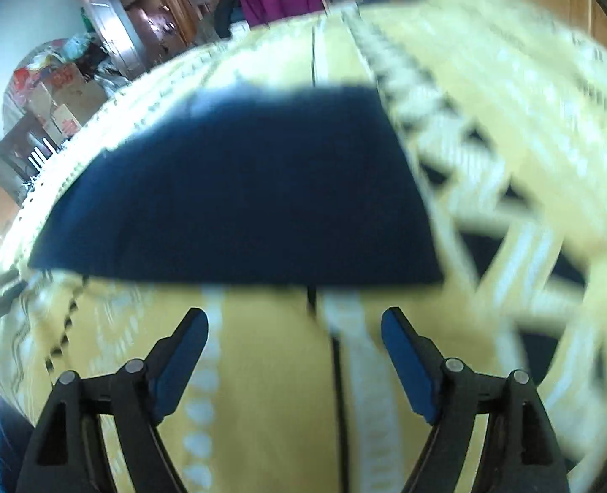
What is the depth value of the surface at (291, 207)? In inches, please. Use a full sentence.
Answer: The surface at (291, 207) has a depth from the camera of 6.6 inches.
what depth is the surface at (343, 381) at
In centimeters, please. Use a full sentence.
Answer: The camera sees the surface at (343, 381) at a depth of 11.3 centimeters.
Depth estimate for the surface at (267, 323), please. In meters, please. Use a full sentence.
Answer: The surface at (267, 323) is at a depth of 0.139 meters.
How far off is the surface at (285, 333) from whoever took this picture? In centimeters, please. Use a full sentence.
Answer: Relative to the camera, the surface at (285, 333) sits at a depth of 13.4 centimeters.
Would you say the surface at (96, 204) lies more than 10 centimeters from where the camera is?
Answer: Yep.
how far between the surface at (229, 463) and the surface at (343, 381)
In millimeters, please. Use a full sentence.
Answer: The vector from the surface at (229, 463) to the surface at (343, 381) has a length of 76 millimeters.
